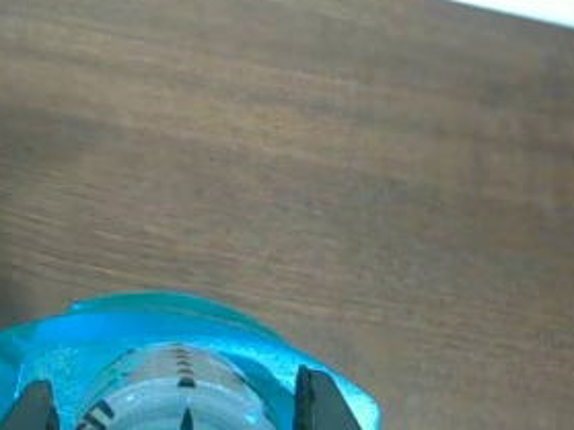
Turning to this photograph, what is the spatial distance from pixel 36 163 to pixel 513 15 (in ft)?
1.229

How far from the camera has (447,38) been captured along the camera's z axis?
0.513 metres

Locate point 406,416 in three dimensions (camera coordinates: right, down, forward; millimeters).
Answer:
(66, 117, 420)

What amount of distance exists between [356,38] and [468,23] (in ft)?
0.303

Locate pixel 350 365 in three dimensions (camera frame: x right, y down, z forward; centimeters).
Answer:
(3.5, 8.8, 41.6)

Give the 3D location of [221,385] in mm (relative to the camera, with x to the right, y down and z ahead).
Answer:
(-8, 20, 80)

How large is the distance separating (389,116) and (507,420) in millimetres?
201

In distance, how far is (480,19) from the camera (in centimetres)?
52.9

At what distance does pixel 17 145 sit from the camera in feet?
1.244

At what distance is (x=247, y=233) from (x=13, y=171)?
0.483 ft

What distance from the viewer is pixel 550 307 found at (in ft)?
1.563

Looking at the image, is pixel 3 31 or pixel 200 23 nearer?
pixel 3 31

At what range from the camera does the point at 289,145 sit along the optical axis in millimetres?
443

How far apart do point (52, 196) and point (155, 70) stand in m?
0.109

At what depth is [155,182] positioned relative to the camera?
1.324 ft

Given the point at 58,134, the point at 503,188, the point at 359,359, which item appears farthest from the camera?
the point at 503,188

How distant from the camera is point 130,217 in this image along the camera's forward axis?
392mm

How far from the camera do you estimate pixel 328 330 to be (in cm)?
41.7

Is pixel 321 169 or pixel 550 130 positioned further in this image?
pixel 550 130

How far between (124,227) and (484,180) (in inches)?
9.75

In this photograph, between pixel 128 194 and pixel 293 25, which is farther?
pixel 293 25

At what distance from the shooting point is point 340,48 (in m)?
0.478

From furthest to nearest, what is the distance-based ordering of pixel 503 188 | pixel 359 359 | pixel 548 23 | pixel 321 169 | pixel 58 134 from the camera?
pixel 548 23 → pixel 503 188 → pixel 321 169 → pixel 359 359 → pixel 58 134
